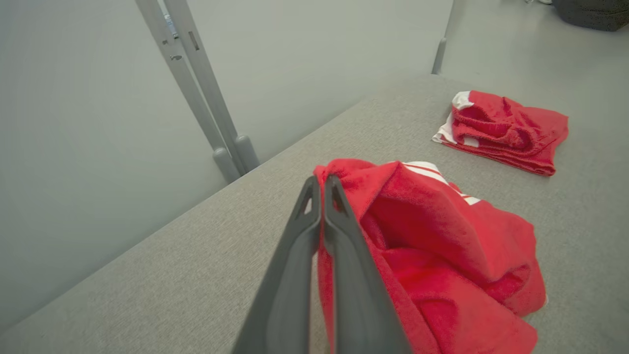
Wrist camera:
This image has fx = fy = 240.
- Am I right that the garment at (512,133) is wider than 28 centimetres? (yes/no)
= No
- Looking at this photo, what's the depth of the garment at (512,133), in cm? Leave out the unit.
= 31.9
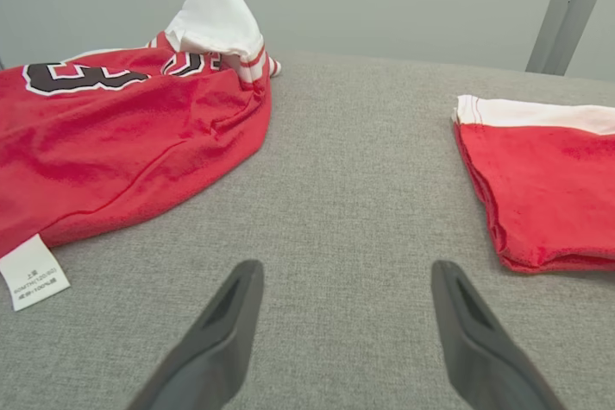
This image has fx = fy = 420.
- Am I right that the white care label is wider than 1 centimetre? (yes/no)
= Yes
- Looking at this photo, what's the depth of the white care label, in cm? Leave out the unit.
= 20.7
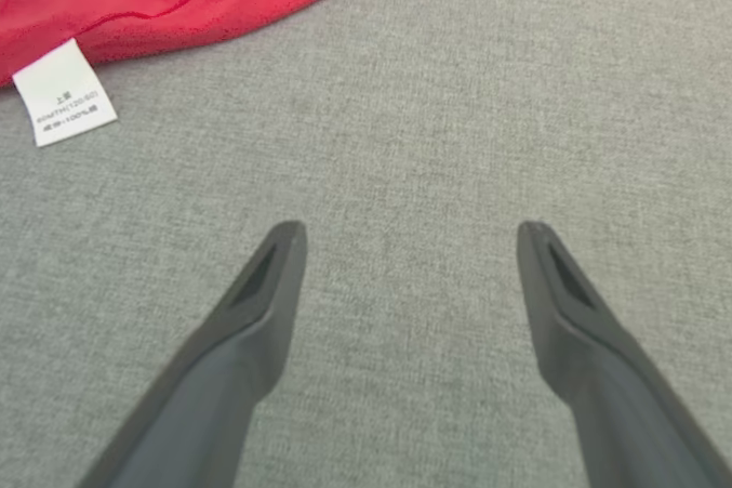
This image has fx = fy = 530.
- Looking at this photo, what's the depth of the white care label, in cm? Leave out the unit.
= 17.8
